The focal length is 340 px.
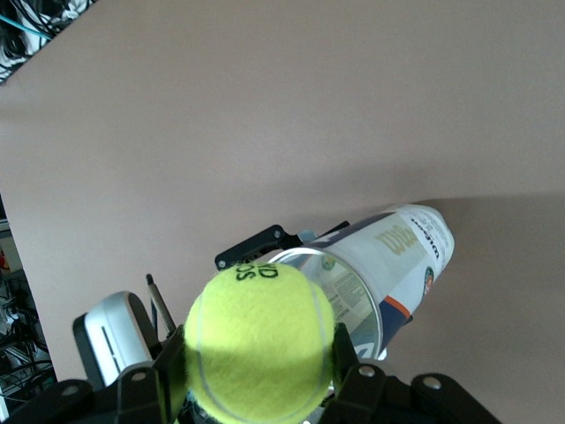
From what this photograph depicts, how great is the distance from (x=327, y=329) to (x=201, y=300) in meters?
0.050

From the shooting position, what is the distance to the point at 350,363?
4.70 inches

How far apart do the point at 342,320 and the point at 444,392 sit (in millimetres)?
79

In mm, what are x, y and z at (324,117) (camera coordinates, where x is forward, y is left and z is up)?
(379, -44, 107)

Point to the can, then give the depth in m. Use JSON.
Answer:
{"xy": [393, 252], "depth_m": 0.209}

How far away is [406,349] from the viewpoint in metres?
0.379

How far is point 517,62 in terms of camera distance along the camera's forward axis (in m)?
0.273

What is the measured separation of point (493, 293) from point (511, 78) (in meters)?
0.191

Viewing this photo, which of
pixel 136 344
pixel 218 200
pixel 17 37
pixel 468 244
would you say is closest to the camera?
pixel 136 344

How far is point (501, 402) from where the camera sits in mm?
334

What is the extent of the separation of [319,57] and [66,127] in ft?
2.019

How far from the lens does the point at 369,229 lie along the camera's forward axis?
8.76 inches

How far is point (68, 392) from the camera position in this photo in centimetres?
10.1

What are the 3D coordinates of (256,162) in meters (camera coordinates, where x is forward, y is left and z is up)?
(0.447, 0.037, 0.066)

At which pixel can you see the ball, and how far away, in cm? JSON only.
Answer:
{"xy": [258, 339], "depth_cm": 12.1}

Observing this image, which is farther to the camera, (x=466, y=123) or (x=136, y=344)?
(x=466, y=123)

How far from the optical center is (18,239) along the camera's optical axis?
1.041 metres

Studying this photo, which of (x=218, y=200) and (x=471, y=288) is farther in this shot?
(x=218, y=200)

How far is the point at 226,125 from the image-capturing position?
0.463m
